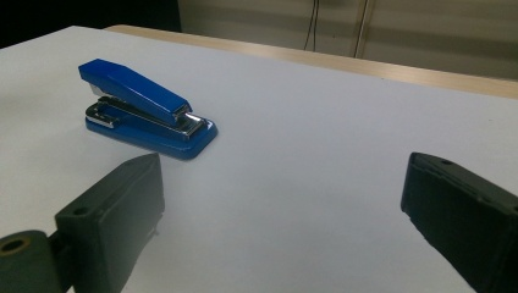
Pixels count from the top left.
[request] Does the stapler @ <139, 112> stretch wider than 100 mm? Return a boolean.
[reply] false
